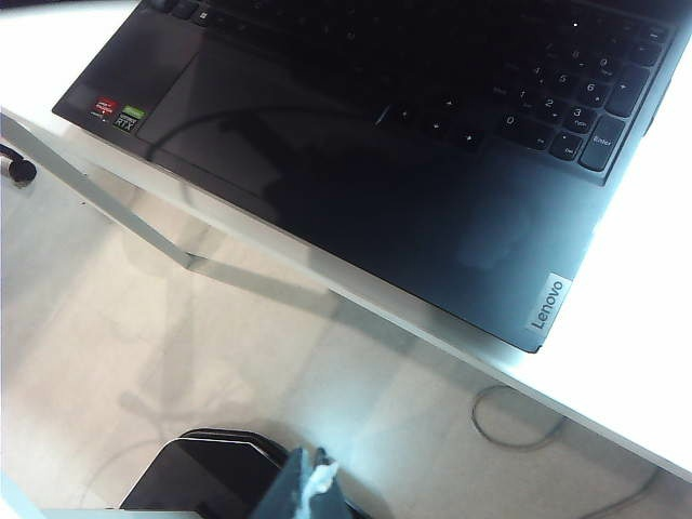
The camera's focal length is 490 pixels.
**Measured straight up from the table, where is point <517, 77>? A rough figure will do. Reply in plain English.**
It's 2 centimetres up.

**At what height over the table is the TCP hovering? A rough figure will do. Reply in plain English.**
The tips are 16 centimetres up.

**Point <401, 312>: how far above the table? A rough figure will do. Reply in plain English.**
Its height is 0 centimetres.

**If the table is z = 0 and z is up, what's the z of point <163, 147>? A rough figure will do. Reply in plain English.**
Its height is 2 centimetres.

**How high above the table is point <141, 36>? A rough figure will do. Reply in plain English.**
It's 2 centimetres up.

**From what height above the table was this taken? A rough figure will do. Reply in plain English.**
The camera is at 26 centimetres.

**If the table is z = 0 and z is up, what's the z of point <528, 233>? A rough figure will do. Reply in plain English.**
It's 2 centimetres up.

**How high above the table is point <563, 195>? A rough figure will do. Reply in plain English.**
Its height is 2 centimetres.

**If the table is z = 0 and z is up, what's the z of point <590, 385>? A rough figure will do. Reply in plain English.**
It's 0 centimetres up.

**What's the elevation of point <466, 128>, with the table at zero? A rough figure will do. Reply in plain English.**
It's 2 centimetres up.

